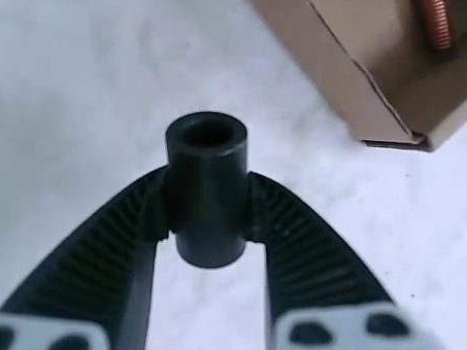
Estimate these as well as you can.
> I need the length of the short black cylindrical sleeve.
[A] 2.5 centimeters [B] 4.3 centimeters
B
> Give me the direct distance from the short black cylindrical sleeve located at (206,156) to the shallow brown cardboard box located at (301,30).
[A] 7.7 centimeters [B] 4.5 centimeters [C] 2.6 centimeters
A
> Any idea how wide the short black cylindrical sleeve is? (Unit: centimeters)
2.2 centimeters
